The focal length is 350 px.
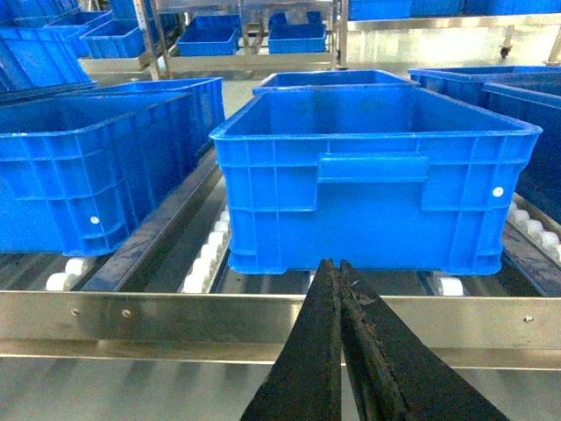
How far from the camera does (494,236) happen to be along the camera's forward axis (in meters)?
0.357

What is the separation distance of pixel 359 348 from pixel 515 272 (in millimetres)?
386

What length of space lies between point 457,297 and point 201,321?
0.266m

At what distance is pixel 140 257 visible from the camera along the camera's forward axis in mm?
442

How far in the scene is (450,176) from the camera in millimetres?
343

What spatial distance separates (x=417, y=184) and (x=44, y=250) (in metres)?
0.470

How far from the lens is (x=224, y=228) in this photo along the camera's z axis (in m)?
0.571

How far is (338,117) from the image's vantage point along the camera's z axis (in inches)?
29.54

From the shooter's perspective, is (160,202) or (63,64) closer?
(160,202)

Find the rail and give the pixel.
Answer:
(174, 315)

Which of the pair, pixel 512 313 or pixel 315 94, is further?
pixel 315 94

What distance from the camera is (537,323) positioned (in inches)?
13.86

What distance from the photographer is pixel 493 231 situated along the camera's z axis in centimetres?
35.6

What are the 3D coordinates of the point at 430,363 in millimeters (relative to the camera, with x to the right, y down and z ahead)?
(26, 26, 63)

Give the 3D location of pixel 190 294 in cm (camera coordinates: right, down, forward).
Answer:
(-10.1, 7.8, 36.2)

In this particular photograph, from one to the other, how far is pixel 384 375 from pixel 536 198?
684mm

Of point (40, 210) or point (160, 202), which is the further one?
point (160, 202)

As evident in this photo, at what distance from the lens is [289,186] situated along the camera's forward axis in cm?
35.1
